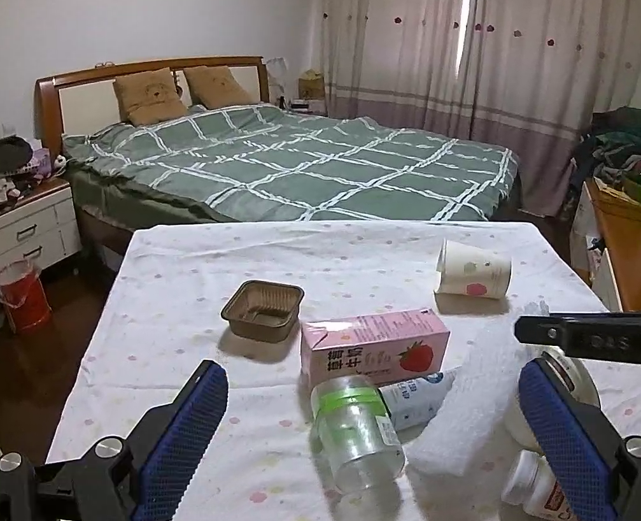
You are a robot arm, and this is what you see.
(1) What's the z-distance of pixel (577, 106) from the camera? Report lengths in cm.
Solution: Depth: 236.5 centimeters.
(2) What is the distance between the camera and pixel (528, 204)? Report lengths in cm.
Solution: I'd say 281.8 centimeters.
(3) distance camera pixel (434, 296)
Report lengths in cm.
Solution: It's about 45.2 centimeters away.
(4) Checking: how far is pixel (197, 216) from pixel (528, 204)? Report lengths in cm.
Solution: It's about 261.4 centimeters.
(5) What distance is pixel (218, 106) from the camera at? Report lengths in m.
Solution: Maybe 2.471 meters.
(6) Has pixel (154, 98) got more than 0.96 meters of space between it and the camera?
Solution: Yes.
